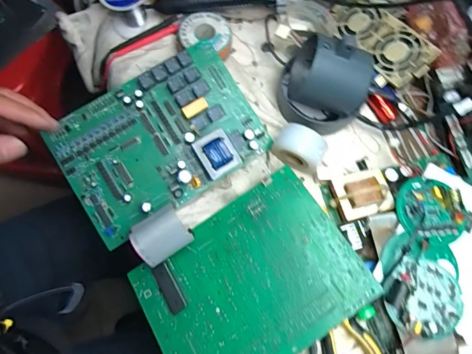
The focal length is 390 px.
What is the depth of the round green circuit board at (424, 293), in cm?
38.4
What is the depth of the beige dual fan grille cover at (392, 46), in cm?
50.5
